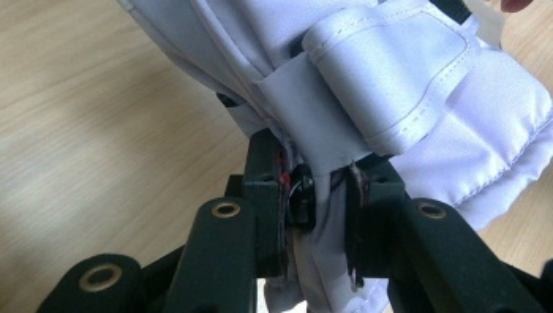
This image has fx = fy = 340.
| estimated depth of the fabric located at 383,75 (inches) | 2.9 |
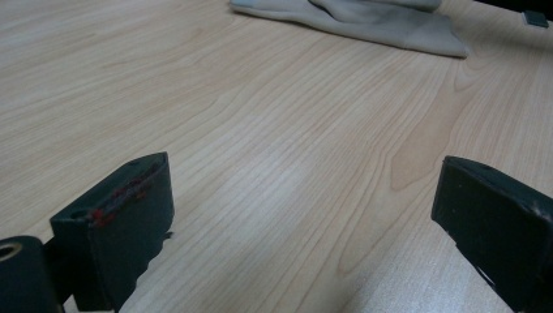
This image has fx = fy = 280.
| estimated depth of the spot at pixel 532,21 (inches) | 12.9 |
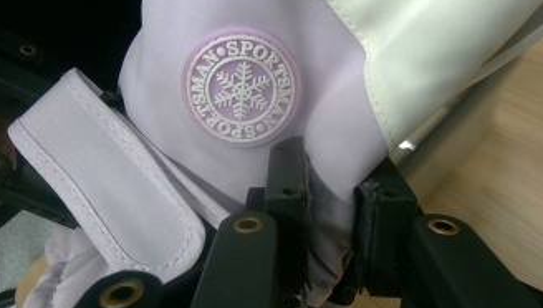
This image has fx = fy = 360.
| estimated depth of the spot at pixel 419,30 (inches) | 3.1 |
